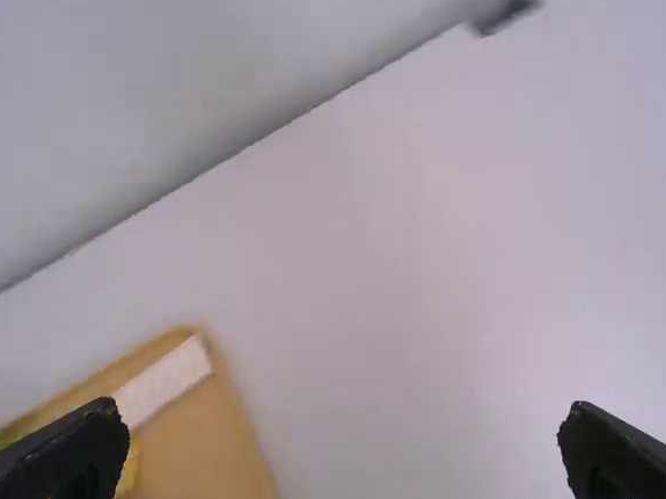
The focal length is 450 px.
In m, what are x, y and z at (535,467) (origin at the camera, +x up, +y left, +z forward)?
(-0.137, -0.127, 0.277)

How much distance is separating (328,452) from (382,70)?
0.331 meters

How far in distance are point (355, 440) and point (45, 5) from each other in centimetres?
34.8

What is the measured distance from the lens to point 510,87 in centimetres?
38.4

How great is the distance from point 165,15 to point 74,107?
10.1 centimetres

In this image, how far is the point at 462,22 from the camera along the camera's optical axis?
42.6cm

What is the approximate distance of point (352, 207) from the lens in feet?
1.232

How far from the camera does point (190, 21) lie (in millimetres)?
335

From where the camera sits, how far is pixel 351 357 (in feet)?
1.081

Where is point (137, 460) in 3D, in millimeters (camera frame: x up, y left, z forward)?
(-157, 146, 331)

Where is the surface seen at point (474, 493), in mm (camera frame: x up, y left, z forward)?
(-155, -89, 279)

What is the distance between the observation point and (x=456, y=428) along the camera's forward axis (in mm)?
295

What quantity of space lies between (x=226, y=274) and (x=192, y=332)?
54 millimetres

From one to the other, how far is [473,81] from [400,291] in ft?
0.653

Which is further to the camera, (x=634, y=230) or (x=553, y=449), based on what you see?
(x=634, y=230)

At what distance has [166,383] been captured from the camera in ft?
1.122

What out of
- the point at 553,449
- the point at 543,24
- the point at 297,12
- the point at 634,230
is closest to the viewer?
the point at 553,449

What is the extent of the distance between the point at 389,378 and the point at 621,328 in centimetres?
15.8

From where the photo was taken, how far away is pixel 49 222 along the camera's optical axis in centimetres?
42.8

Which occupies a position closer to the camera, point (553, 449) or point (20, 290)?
point (553, 449)

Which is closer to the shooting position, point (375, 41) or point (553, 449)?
point (553, 449)

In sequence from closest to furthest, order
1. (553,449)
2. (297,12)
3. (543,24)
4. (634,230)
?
(553,449), (634,230), (297,12), (543,24)

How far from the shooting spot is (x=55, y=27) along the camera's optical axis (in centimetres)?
30.1
